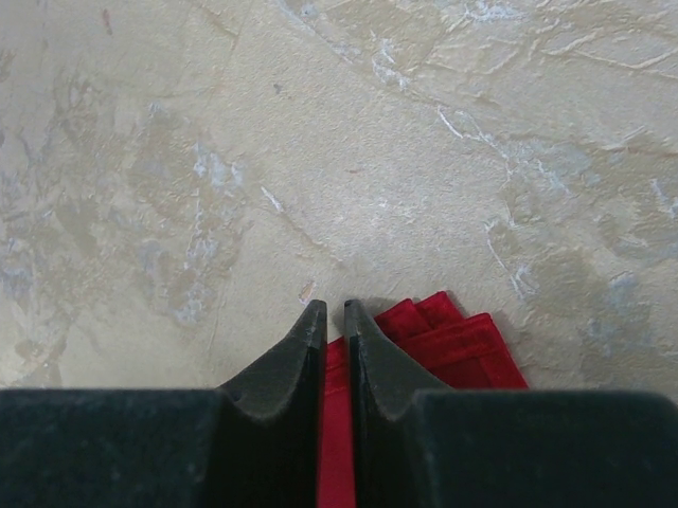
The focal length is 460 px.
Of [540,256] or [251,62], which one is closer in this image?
[540,256]

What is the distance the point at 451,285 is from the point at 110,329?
16.7 cm

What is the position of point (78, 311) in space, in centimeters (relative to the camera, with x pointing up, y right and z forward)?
(-2.9, -13.1, 23.1)

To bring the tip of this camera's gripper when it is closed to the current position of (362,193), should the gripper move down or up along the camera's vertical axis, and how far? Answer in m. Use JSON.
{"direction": "up", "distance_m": 0.037}

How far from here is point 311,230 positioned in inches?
6.30

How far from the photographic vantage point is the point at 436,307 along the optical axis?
0.455 feet

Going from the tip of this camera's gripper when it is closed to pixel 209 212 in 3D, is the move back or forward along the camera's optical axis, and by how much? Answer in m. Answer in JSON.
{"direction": "forward", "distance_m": 0.034}

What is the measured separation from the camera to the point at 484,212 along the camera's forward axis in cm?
13.1

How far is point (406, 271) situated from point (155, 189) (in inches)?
4.66

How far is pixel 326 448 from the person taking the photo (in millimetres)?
160

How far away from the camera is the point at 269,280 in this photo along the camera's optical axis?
0.170m

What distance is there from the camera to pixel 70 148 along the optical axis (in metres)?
0.226

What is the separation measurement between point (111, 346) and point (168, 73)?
0.422ft

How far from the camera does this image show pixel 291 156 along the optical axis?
162 mm

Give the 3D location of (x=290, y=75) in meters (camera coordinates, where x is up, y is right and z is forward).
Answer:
(0.062, -0.017, 0.161)

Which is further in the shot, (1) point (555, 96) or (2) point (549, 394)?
(1) point (555, 96)

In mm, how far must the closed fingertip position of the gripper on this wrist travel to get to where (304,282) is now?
19

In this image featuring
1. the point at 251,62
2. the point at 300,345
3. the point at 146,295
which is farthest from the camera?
the point at 146,295

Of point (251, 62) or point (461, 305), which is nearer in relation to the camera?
point (461, 305)

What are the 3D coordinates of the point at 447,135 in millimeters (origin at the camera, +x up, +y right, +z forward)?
(35, 32, 135)

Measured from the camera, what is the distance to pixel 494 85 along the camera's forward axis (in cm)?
12.8

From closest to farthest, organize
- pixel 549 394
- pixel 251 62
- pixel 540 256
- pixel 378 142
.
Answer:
pixel 549 394 → pixel 540 256 → pixel 378 142 → pixel 251 62

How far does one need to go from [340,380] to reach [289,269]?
43 millimetres

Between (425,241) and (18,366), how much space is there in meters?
0.255

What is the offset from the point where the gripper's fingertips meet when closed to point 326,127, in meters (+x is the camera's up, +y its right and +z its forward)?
(0.060, -0.003, 0.006)

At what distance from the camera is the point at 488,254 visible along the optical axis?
0.431 ft

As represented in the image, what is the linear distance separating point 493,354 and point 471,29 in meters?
0.093
